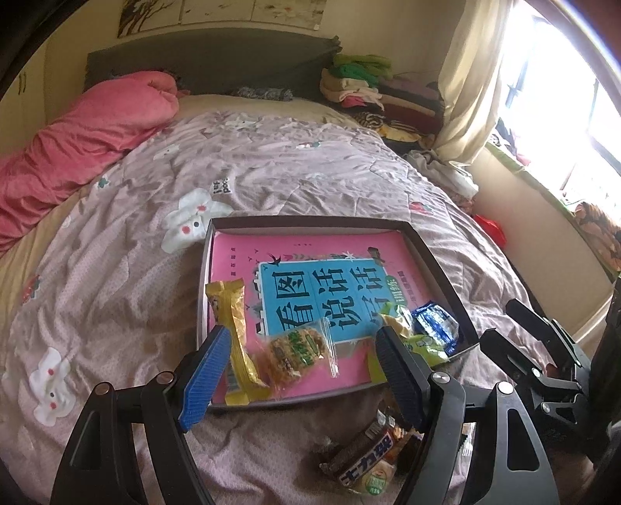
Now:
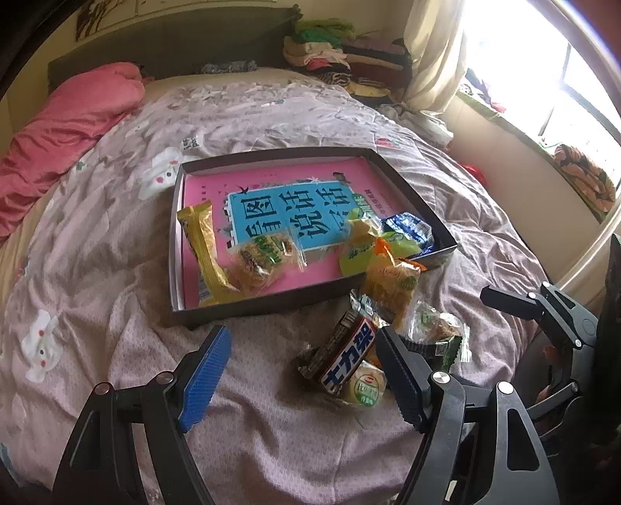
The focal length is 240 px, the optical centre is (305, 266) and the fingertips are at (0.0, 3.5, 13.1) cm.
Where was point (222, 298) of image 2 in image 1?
[251, 393]
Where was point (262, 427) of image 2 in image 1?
out of view
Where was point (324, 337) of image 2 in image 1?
[345, 436]
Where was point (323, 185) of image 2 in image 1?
[357, 263]
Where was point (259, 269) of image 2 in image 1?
[291, 370]
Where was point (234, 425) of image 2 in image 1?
[254, 504]
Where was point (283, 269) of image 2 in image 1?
[313, 368]
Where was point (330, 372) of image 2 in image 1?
[348, 472]
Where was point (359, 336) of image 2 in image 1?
[380, 446]
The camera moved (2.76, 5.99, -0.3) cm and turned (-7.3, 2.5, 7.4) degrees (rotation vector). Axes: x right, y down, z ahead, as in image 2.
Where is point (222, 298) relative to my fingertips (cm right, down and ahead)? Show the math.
Match in image 1: (251, 393)
Lens distortion: too large to triangulate
Estimated depth ≈ 18.6 cm
Right of the camera ≈ -6.7 cm
Down from the camera ≈ 2.6 cm
Offset = (right, down, depth) − fingertips = (-6.7, 2.6, 18.6) − (0.0, 3.5, 13.1) = (-6.7, -0.9, 5.5) cm
Between the fingers? no
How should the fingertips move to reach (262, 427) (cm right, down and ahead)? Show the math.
Match in image 1: out of view, so can't triangulate
Estimated depth ≈ 13.9 cm
Right of the camera ≈ -3.0 cm
Down from the camera ≈ 11.3 cm
Offset = (right, down, depth) − fingertips = (-3.0, 11.3, 13.9) − (0.0, 3.5, 13.1) = (-3.0, 7.8, 0.8) cm
Between the fingers? no
